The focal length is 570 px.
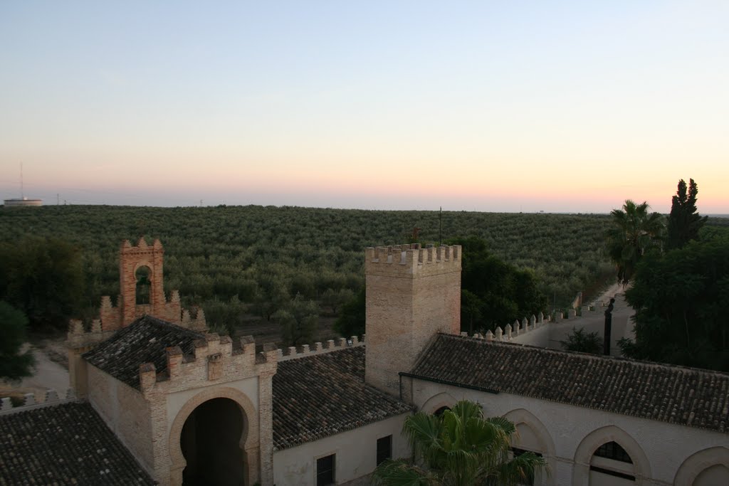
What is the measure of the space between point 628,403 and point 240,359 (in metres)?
9.52

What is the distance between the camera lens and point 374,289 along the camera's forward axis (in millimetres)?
18781

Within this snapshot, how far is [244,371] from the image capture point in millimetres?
13836

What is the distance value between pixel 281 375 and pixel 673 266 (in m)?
13.7

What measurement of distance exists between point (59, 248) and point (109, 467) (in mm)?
29868

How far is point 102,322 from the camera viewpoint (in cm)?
1580

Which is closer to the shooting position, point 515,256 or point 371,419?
point 371,419

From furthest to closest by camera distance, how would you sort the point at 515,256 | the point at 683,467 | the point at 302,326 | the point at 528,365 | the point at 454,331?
the point at 515,256
the point at 302,326
the point at 454,331
the point at 528,365
the point at 683,467

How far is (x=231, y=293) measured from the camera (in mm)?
41625

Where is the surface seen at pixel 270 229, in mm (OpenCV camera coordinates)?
(-12149, -1755, 73875)

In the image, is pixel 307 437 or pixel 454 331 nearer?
pixel 307 437

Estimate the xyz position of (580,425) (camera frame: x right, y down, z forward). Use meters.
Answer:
(5.53, 4.67, 14.58)

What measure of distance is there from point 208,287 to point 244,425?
27819 millimetres

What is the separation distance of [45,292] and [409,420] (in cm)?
3359

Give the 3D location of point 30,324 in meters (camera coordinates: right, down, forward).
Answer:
(-21.77, 5.30, 37.16)

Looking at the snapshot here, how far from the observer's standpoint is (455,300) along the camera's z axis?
2005cm

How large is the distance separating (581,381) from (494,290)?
1509 cm

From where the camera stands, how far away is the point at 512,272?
31.5 m

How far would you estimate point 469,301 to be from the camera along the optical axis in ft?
93.7

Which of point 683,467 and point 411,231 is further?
point 411,231

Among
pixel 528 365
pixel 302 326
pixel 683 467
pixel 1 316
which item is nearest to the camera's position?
pixel 683 467

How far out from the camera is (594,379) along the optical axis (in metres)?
15.1

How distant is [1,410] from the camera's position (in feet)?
43.6
